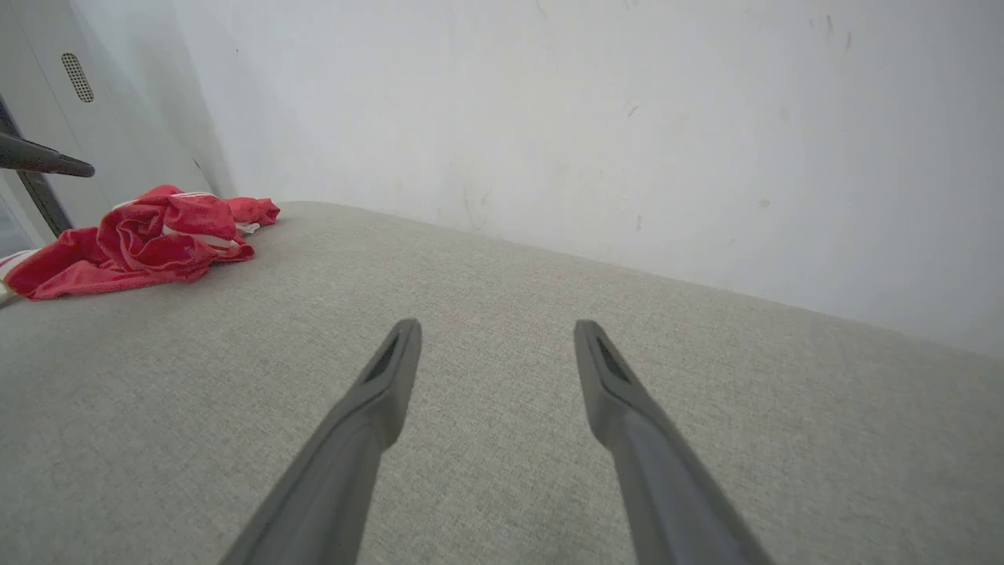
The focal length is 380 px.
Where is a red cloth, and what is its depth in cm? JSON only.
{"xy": [161, 236], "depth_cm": 32.6}
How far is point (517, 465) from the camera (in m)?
0.162
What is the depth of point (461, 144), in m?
0.564
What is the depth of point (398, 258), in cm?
35.1
